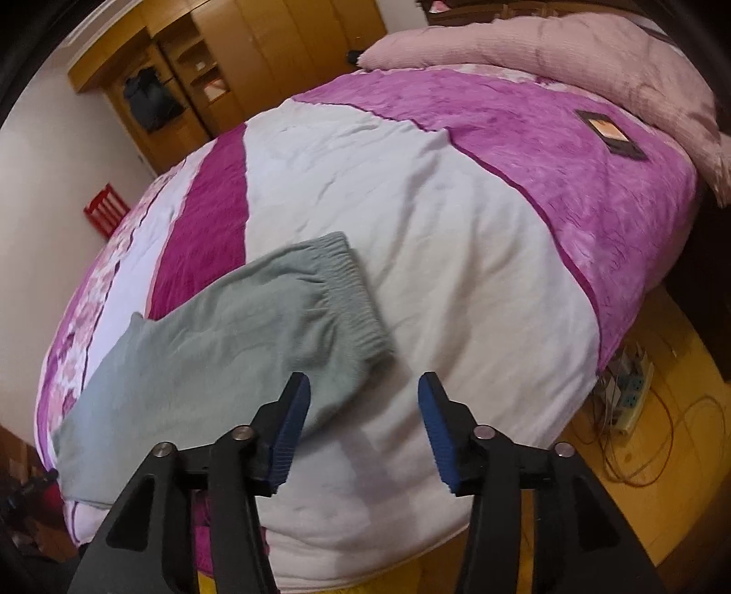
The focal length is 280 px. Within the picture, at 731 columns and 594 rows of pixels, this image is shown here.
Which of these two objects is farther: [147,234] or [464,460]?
[147,234]

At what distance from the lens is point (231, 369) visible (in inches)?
7.38

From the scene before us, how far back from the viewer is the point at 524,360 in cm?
15.9

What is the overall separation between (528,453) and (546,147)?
34.3cm

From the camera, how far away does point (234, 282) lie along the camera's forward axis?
0.755ft

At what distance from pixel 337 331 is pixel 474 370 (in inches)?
3.44

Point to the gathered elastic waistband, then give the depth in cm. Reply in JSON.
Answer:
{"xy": [352, 297], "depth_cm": 17.6}

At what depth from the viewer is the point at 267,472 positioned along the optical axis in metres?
0.062

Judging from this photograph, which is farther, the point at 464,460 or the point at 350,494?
the point at 350,494

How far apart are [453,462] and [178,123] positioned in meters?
3.717

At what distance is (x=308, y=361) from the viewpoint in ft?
0.538

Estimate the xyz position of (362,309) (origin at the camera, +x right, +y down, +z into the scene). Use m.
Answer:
(-0.003, 0.002, 0.169)

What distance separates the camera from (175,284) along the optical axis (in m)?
0.296

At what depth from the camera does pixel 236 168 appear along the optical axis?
519mm

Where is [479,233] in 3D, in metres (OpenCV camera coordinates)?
(0.091, -0.058, 0.207)

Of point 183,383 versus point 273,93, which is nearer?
point 183,383

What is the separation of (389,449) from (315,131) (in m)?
0.565

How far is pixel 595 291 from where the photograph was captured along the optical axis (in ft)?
0.558
